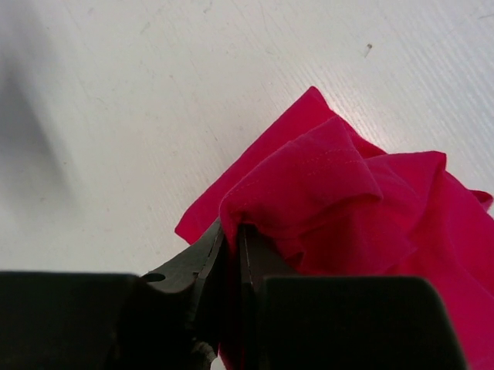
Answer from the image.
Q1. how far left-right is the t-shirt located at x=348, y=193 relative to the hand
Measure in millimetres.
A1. 50 millimetres to the right, approximately.

